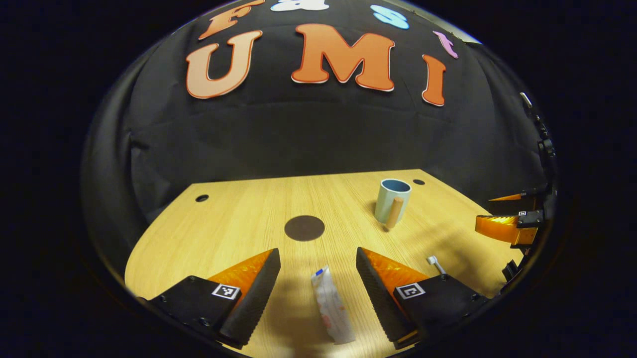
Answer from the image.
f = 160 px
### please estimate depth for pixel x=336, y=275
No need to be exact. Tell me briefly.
It's about 207 mm away.

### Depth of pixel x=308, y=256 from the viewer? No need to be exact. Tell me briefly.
I'd estimate 246 mm.

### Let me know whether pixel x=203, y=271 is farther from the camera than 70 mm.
Yes

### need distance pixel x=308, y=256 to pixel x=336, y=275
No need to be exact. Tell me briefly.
About 63 mm apart.

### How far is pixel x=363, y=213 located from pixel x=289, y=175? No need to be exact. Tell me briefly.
That's roughly 311 mm.

